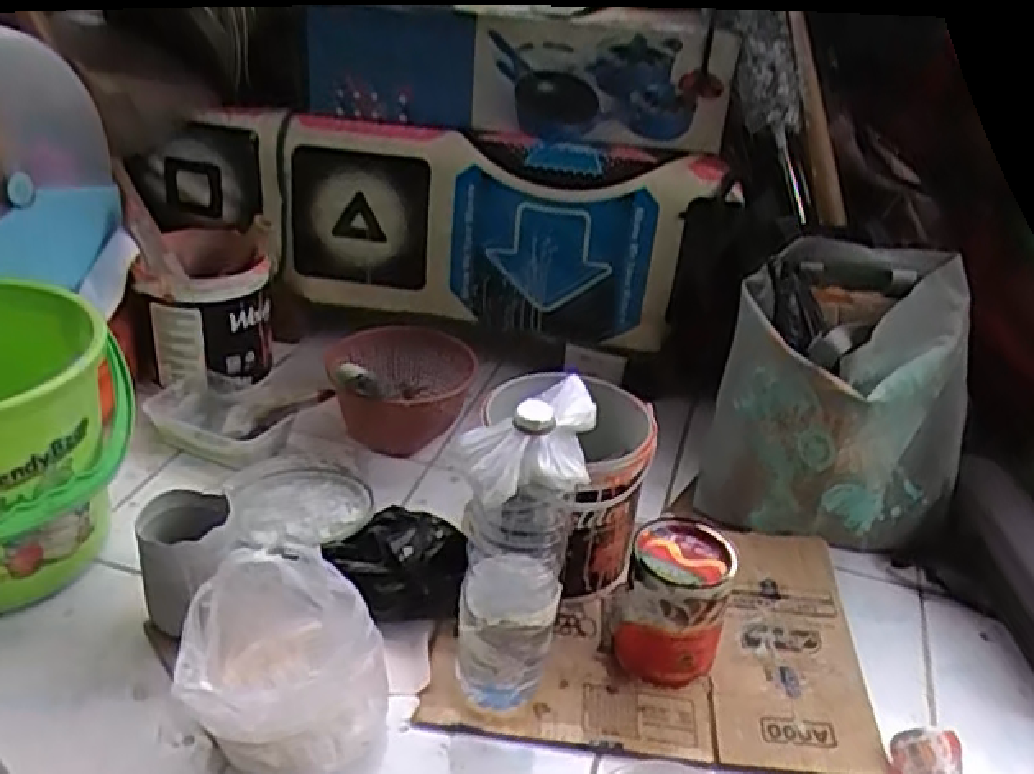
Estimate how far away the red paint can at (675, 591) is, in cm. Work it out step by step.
Endpoints: (696, 519), (655, 685)
Real span ≈ 16.6 cm
Span in pixels = √((696 - 655)² + (685 - 519)²) = 171 px
Focal length ≈ 910 px
Depth = focal length × real span / span in pixels = 910 × 16.6 / 171 = 88.3 cm
